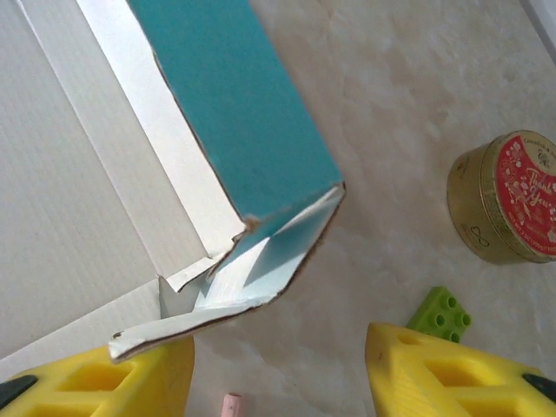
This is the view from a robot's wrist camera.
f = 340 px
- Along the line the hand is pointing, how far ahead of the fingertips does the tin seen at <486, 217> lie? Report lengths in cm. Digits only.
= 14.0
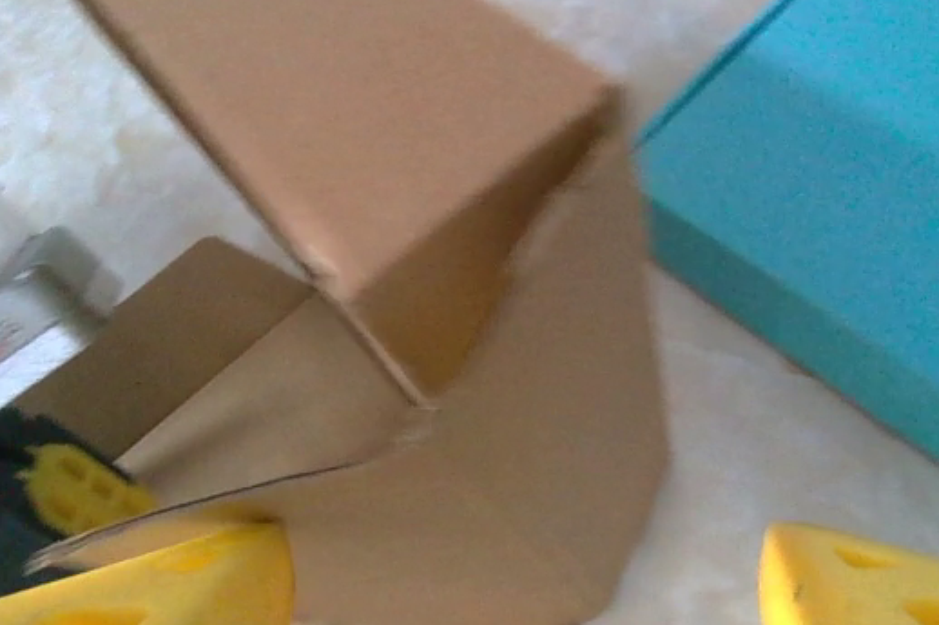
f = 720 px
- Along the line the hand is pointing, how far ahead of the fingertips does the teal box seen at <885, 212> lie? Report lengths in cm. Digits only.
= 13.3
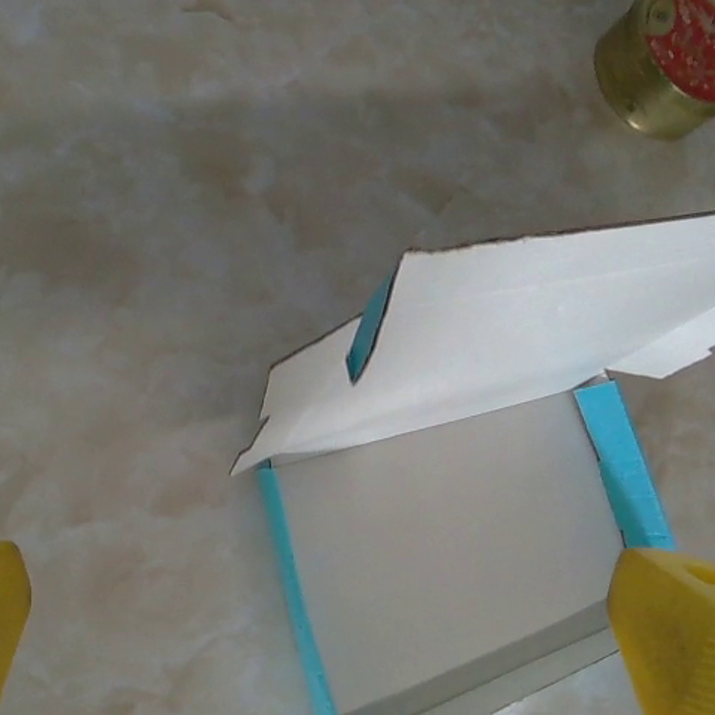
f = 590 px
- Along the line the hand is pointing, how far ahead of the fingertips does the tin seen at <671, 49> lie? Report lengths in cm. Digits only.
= 37.0
